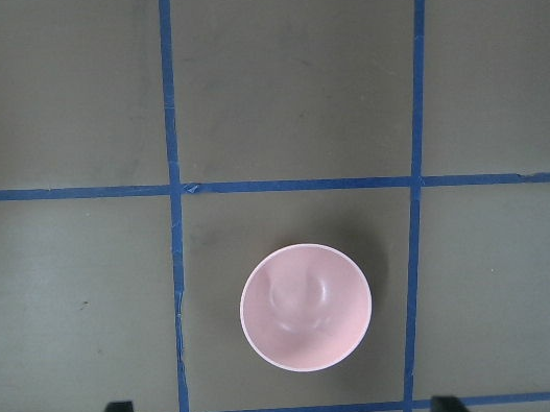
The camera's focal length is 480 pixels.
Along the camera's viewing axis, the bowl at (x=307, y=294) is 48.6 cm out.
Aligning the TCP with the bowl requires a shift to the right.
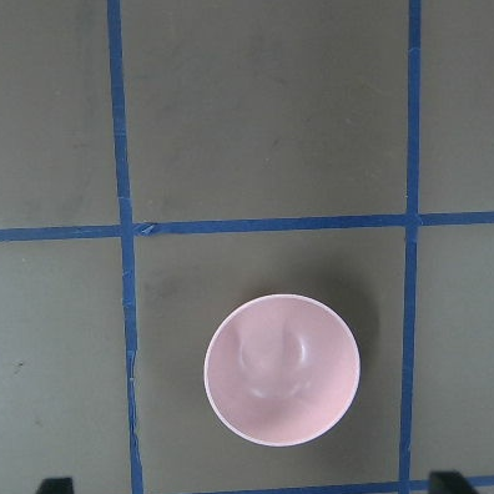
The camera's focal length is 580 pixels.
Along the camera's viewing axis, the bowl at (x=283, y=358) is 49.1 cm out.
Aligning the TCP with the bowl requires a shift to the right.
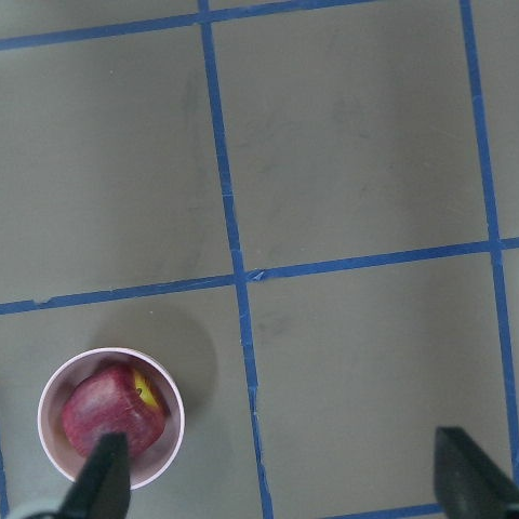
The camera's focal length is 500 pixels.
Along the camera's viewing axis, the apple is 40.1 cm out.
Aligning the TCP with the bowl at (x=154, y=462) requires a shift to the left.
